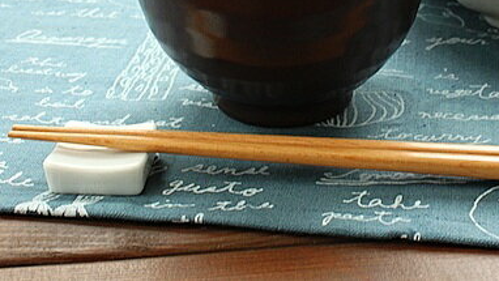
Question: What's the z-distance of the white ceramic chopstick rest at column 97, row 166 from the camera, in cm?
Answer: The depth is 52 centimeters.

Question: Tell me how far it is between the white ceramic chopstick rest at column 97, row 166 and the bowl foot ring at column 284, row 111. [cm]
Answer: I'd say 7 centimeters.

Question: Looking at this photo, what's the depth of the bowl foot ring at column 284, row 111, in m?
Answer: 0.56 meters from the camera.

